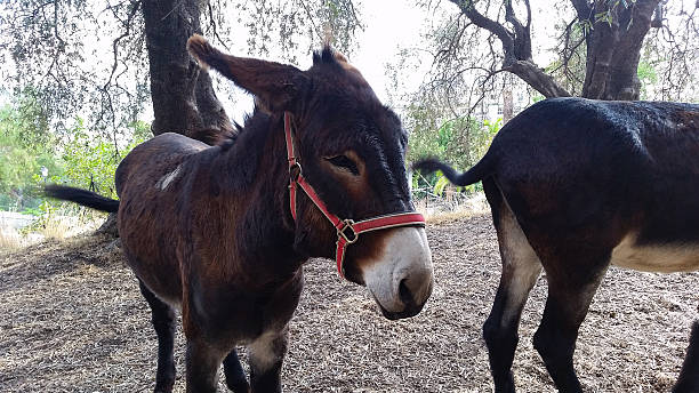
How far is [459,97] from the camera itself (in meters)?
8.79

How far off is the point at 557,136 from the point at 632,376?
168 cm

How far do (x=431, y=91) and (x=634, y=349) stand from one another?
6.34 meters

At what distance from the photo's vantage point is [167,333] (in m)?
2.87

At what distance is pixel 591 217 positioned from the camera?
7.14ft

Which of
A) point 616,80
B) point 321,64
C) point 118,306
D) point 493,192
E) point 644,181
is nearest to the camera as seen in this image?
point 321,64

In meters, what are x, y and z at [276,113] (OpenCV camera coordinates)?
(-0.26, -0.30, 1.55)

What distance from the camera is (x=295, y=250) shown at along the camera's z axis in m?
1.54

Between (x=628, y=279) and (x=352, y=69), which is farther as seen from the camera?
(x=628, y=279)

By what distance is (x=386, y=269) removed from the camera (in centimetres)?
123

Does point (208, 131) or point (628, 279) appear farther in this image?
point (628, 279)

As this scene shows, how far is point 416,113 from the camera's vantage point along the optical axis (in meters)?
8.91

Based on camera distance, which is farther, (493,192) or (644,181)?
(493,192)

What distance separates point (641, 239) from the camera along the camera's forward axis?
228cm

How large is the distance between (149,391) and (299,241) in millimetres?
2200

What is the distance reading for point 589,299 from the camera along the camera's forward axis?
7.39 ft

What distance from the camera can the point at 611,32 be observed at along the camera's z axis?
6492 millimetres

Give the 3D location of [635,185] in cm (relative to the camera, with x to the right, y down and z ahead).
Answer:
(145, -6, 220)

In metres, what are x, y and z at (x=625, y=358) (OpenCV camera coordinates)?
(1.90, 1.11, 2.98)

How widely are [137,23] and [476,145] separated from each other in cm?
692

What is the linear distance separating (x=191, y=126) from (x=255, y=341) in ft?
14.9

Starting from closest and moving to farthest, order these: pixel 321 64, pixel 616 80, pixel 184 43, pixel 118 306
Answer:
1. pixel 321 64
2. pixel 118 306
3. pixel 184 43
4. pixel 616 80

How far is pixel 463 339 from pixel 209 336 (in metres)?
2.24
